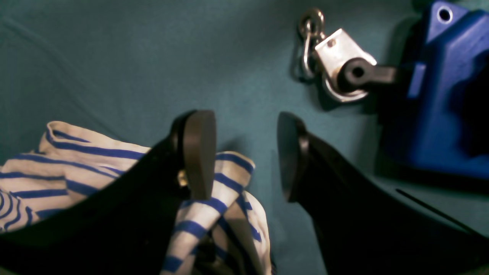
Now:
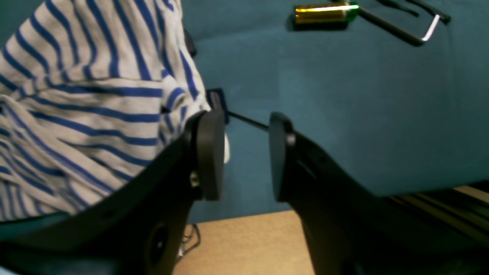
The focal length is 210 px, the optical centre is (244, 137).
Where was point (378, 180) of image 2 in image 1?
out of view
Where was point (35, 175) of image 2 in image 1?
out of view
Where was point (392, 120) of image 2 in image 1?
out of view
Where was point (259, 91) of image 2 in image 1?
out of view
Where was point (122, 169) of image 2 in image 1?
out of view
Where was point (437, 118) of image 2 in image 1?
out of view
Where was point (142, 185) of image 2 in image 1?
on the gripper
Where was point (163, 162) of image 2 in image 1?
on the gripper
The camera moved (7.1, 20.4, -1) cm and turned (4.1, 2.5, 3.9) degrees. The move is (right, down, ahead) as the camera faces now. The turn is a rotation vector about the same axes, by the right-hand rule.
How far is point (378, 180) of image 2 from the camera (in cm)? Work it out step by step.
In image 1: out of view, so can't triangulate
Depth ≈ 19.8 cm
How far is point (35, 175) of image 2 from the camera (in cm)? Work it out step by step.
In image 1: out of view, so can't triangulate
Depth ≈ 17.4 cm
